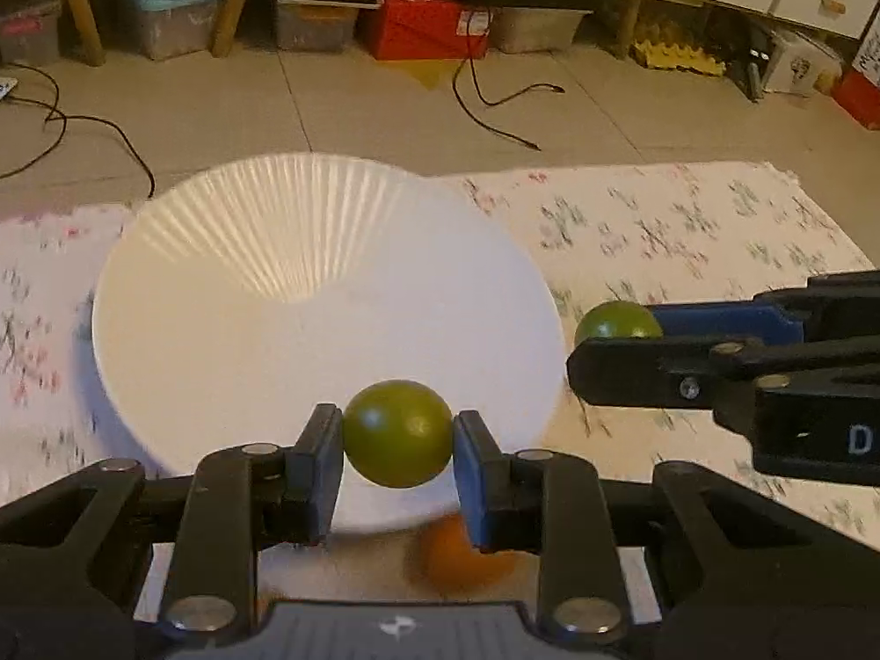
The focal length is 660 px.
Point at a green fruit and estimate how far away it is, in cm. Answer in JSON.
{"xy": [398, 438], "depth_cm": 14.5}
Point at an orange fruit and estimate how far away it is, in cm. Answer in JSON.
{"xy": [452, 565], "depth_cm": 24.1}
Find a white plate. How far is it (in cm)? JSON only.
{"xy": [272, 287], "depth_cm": 33.3}
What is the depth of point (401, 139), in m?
1.028
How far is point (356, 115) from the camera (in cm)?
105.2
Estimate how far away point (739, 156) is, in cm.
122.0
